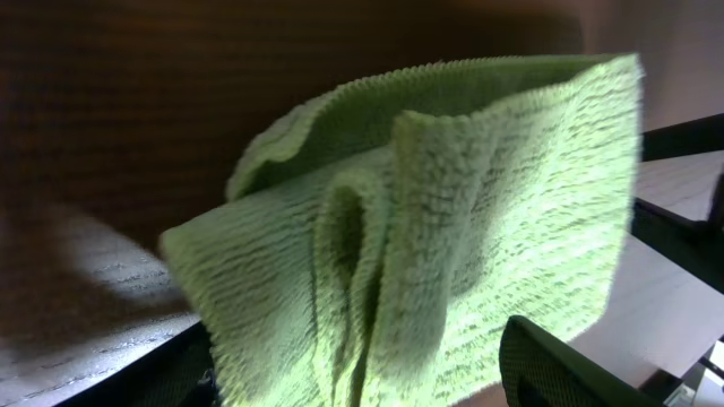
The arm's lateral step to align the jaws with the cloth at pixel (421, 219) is 1.4 centimeters right.
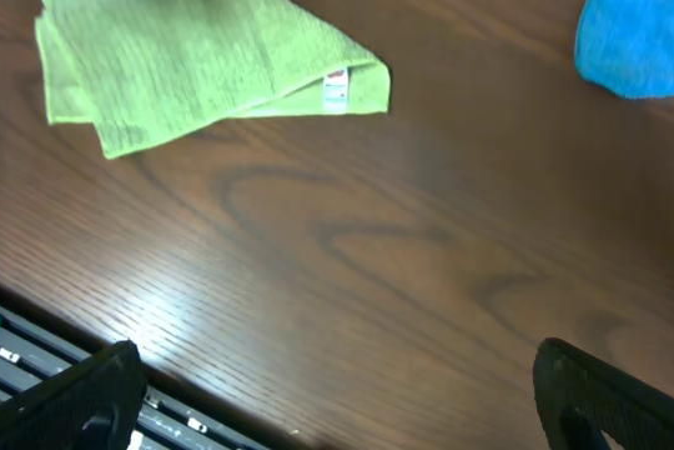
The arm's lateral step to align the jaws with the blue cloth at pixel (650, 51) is 27.8 centimeters right.
